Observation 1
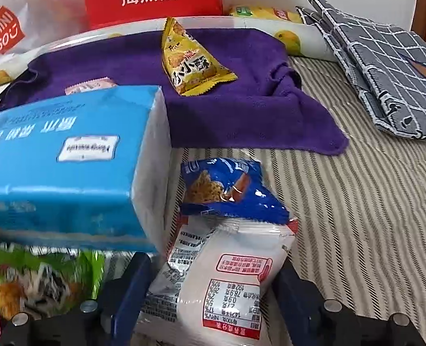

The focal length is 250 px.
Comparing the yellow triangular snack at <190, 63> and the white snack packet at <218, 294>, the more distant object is the yellow triangular snack.
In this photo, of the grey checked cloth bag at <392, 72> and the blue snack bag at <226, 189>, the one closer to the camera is the blue snack bag.
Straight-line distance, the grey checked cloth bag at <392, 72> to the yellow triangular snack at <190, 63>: 26 centimeters.
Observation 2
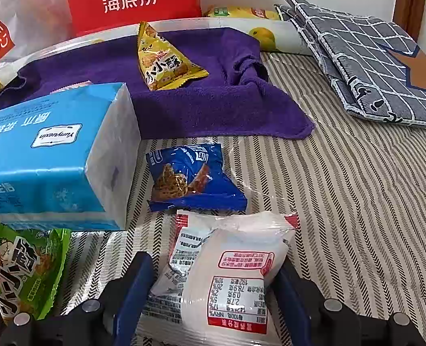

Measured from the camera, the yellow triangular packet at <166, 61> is 23 centimeters away.
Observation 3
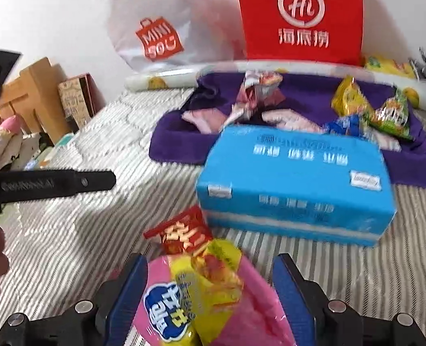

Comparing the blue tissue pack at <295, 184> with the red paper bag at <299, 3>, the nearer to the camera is the blue tissue pack.
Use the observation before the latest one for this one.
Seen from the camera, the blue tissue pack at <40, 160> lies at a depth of 10 centimeters.
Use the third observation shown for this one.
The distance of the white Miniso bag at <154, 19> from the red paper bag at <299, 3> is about 27 centimeters.
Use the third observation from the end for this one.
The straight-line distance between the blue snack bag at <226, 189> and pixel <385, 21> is 60 centimeters.
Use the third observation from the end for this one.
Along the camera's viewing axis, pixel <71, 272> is 9 centimeters out.
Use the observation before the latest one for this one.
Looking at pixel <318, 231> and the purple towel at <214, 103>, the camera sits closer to pixel <318, 231>.
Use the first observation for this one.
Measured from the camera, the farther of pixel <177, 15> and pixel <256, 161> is pixel <177, 15>.
